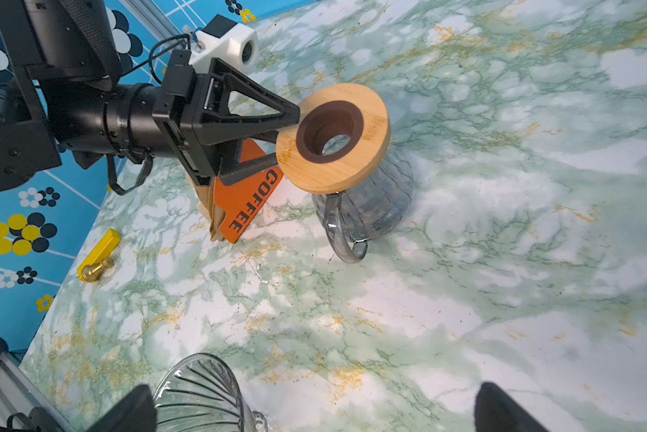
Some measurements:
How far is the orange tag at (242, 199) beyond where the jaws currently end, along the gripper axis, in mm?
~309 mm
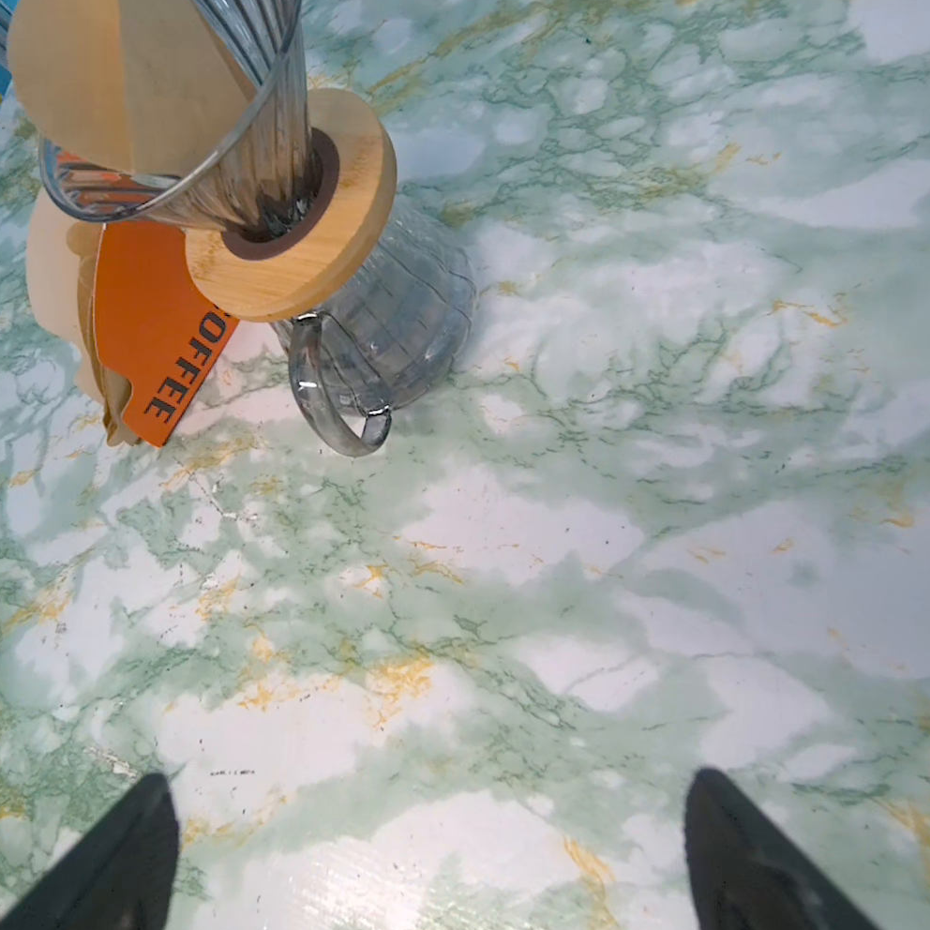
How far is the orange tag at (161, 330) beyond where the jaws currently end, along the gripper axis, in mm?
~288 mm
